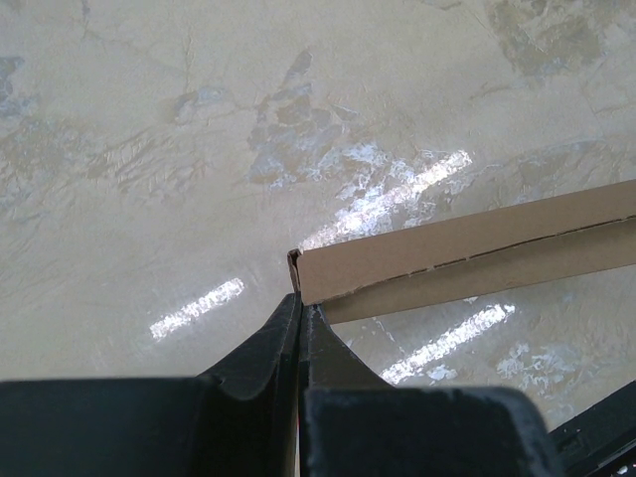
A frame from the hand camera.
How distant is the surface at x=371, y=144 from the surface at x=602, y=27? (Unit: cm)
Approx. 20.9 cm.
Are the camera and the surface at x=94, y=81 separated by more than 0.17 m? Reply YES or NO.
YES.
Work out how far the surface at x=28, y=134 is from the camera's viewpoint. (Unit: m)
Approx. 0.306 m.
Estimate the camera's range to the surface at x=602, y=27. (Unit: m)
Approx. 0.305 m.
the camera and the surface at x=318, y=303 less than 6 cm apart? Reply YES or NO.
NO.
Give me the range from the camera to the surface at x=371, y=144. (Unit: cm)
Approx. 29.7 cm.
